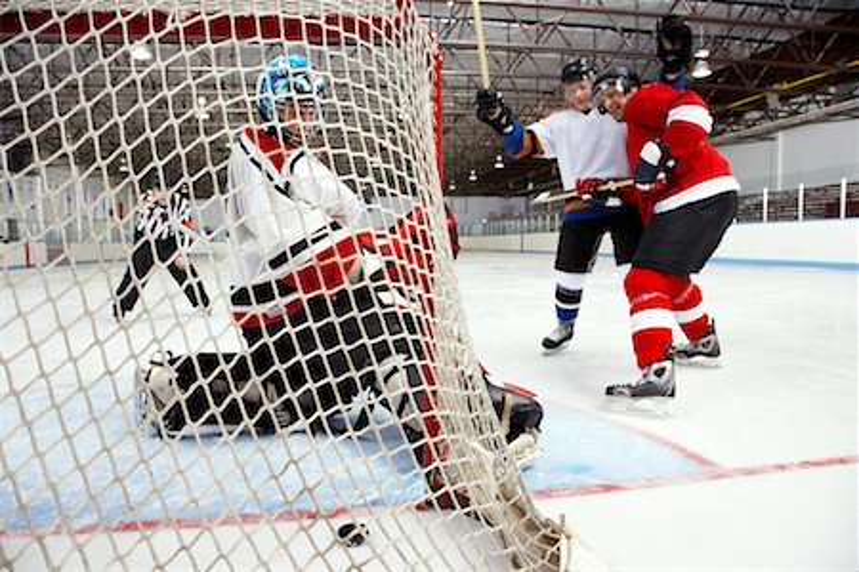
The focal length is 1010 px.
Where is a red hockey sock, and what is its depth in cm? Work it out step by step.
Position in the image: (649, 313)
Opposite edges: (648, 269), (651, 363)
Apparent size = sqrt((651 - 648)^2 + (363 - 269)^2) = 94 px
Physical size ≈ 40.4 cm
Depth = focal length * physical size / apparent size = 1010 * 40.4 / 94 = 434.1 cm
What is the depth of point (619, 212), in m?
5.283
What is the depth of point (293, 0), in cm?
289.3
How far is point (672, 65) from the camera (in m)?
4.593
